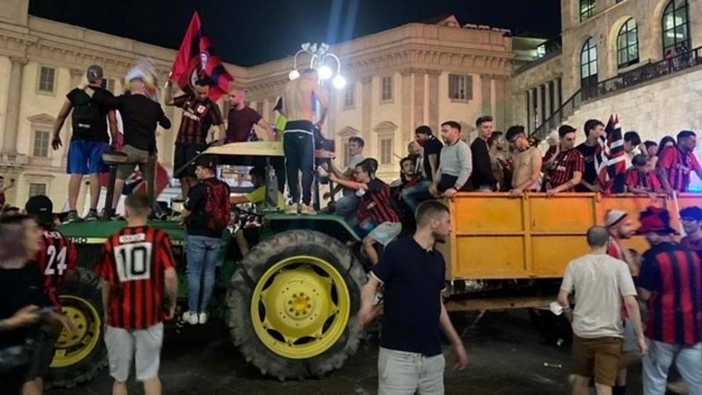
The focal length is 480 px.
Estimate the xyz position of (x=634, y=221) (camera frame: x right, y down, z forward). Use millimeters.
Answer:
(3100, 262, 5289)

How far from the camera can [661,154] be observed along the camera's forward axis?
22.7ft

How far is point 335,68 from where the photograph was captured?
36.4 metres

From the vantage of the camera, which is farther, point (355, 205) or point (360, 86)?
point (360, 86)

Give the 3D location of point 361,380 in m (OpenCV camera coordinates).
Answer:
(0.11, 1.91, 5.05)

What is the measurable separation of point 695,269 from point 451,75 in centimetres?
3167

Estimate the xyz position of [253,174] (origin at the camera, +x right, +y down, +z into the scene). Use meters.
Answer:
(-1.23, -0.30, 6.13)

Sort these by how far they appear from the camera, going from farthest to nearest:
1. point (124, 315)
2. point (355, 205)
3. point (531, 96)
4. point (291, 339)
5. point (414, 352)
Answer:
point (531, 96), point (355, 205), point (291, 339), point (124, 315), point (414, 352)

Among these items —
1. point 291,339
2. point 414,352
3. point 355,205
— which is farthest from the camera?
point 355,205

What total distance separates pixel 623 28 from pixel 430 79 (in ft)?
39.7

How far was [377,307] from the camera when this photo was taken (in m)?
3.32

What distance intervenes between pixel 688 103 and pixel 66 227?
1927cm

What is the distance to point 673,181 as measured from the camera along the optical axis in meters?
6.72

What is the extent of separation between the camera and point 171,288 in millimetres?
3717

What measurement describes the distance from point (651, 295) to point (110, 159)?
556 cm

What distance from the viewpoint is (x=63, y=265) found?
4.06m

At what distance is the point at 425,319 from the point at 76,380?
3490 millimetres

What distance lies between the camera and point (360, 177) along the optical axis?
6.31 metres

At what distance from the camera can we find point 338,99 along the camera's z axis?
36.9 meters

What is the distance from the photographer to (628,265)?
436 cm

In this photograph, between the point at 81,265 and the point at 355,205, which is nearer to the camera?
the point at 81,265

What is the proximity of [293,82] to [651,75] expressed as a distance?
60.4ft

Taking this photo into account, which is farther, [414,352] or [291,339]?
[291,339]
